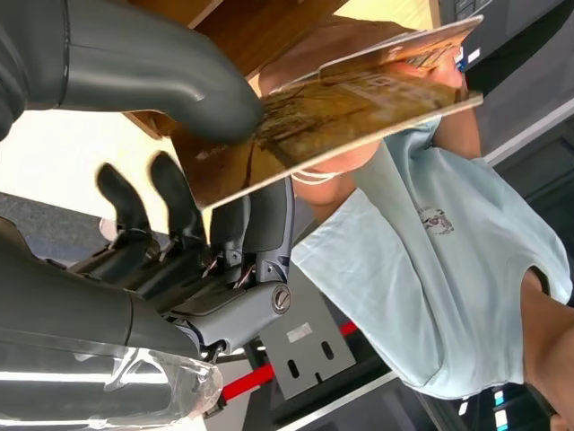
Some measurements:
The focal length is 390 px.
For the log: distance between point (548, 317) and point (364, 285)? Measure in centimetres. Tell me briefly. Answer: Looks like 22.2cm.
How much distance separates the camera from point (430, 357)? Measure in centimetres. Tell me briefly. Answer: Estimated at 44.1cm.
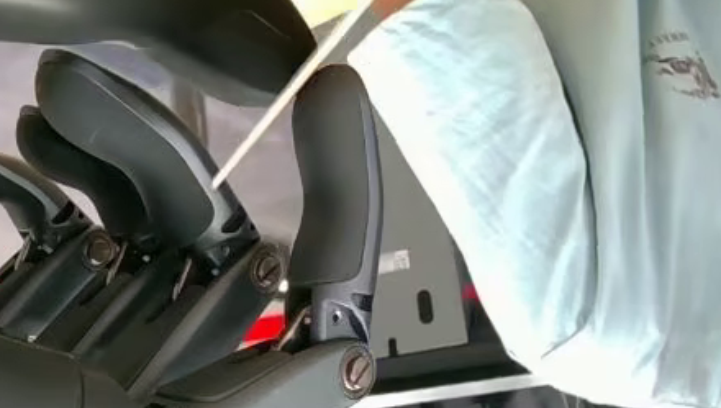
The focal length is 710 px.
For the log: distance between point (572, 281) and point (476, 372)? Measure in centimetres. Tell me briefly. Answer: Looks like 47.8cm.
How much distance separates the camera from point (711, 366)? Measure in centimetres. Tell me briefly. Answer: Estimated at 42.6cm.
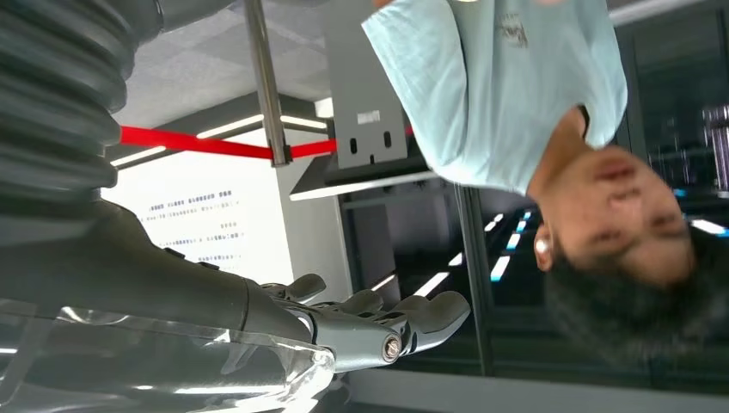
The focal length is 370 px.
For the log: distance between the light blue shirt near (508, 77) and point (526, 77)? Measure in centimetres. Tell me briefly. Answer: Looks like 3.0cm.
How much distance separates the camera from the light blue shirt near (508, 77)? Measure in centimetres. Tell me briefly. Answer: Estimated at 47.7cm.
